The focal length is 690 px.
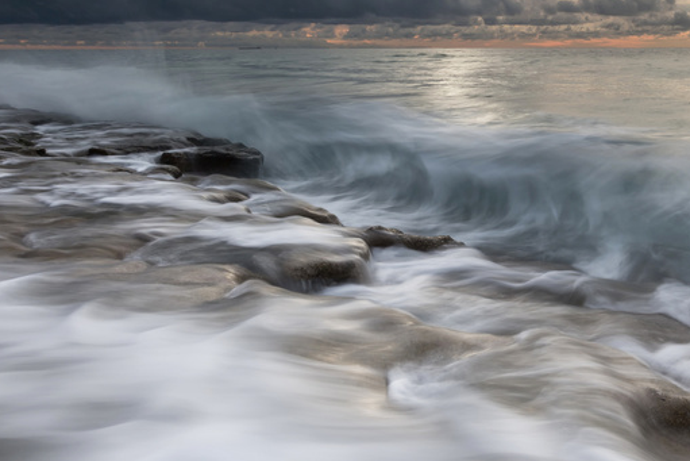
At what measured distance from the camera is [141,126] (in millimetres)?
15643

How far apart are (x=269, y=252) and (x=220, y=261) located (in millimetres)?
331

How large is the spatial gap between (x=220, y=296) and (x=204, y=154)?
7488 millimetres

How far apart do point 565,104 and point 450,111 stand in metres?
3.12

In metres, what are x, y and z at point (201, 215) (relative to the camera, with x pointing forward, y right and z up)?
(6.25, -1.23, 0.13)

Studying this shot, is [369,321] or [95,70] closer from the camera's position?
[369,321]

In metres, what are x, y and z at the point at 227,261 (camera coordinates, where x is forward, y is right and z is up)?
(4.82, -0.78, -0.21)

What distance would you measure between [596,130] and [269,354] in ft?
35.3

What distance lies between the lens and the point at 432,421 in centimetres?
253

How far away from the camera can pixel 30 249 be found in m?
4.92

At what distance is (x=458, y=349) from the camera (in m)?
3.16

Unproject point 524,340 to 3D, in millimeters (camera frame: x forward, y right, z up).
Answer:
(3262, 869, -527)

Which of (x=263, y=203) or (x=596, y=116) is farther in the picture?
(x=596, y=116)

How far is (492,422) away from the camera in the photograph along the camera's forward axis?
2.46 m

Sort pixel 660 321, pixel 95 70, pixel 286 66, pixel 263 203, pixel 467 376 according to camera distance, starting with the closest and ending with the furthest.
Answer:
pixel 467 376 < pixel 660 321 < pixel 263 203 < pixel 95 70 < pixel 286 66

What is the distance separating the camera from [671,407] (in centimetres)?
262

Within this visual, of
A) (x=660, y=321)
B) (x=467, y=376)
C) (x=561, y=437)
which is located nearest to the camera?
(x=561, y=437)

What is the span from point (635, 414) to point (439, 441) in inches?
31.1

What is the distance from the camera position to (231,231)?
5.61 meters

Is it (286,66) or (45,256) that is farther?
(286,66)

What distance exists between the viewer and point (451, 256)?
6.14 metres

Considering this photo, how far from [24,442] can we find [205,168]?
8.93m

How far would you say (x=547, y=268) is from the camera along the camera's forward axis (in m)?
6.13
